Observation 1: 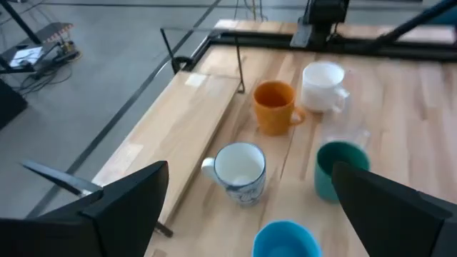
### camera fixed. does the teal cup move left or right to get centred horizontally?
Left.

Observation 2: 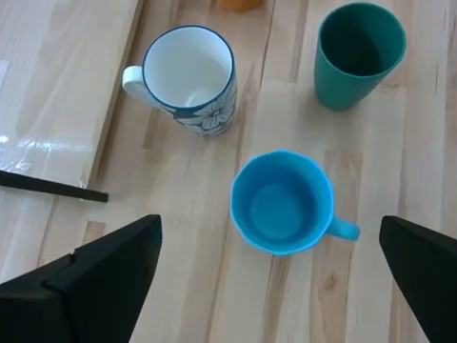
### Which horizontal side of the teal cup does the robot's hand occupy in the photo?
Left.

